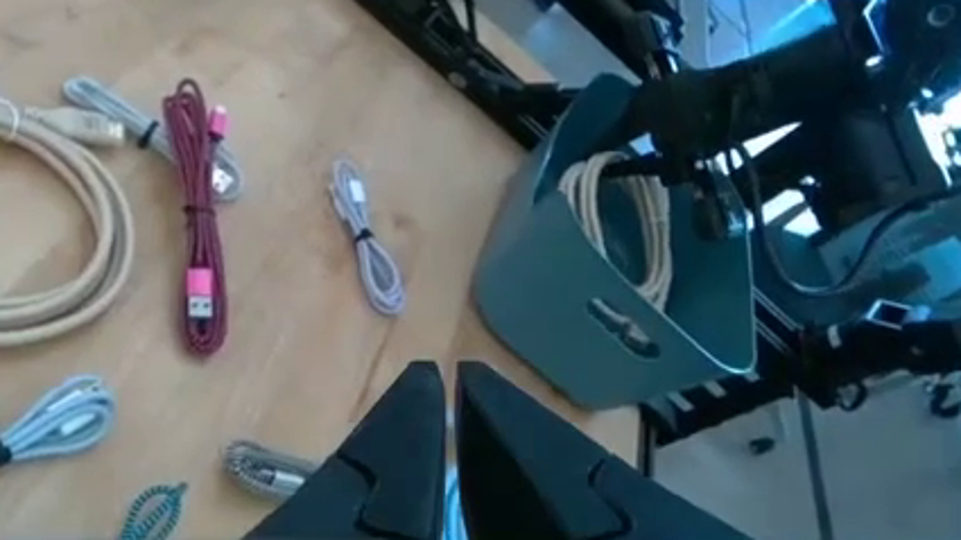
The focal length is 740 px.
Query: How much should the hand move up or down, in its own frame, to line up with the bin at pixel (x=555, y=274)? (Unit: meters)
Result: down 0.122
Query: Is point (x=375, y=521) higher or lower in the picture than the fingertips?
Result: lower
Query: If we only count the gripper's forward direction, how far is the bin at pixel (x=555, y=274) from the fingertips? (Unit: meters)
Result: 0.361
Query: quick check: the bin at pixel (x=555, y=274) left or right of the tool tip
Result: right
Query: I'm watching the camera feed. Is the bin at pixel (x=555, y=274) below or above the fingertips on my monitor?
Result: above
